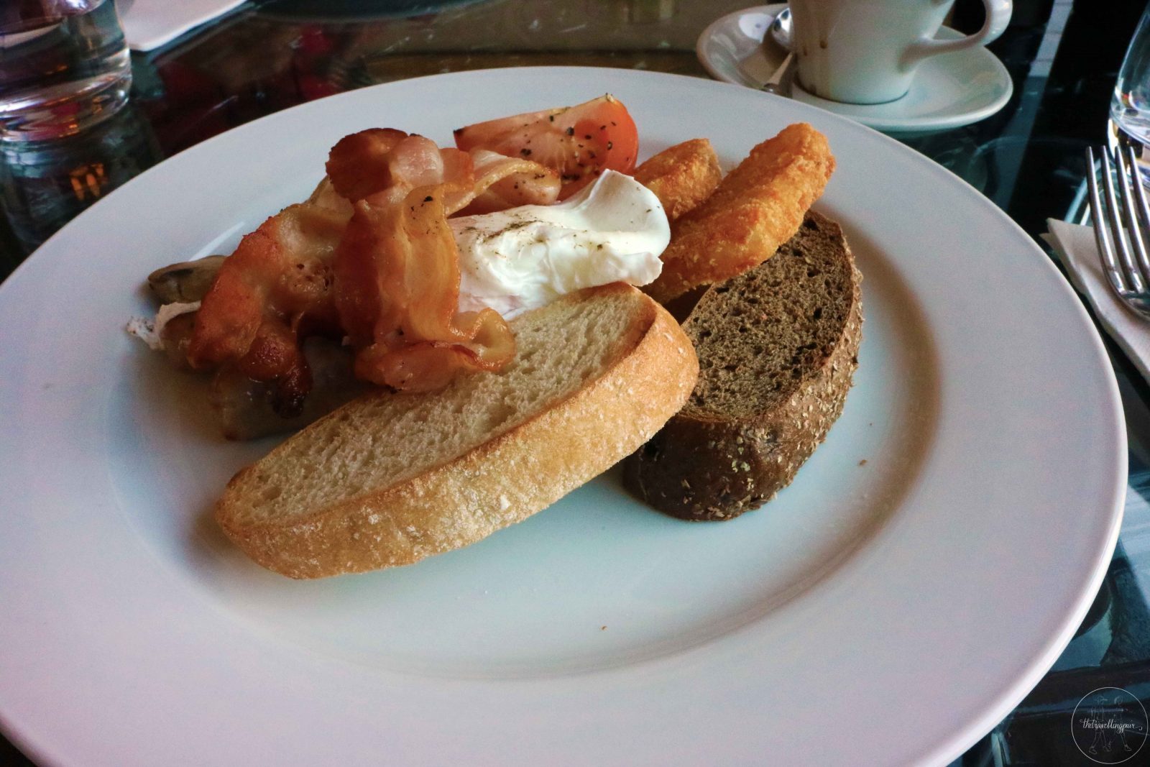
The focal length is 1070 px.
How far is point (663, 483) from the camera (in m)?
0.274
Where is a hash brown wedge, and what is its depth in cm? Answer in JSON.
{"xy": [747, 213], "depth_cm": 30.1}
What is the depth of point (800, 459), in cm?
28.2
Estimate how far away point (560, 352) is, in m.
0.278
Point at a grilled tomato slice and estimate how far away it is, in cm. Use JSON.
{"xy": [563, 140], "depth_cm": 33.3}
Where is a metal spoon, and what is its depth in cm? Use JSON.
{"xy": [788, 61], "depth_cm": 45.1}
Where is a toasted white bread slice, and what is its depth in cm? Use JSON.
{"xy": [467, 445], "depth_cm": 25.9}
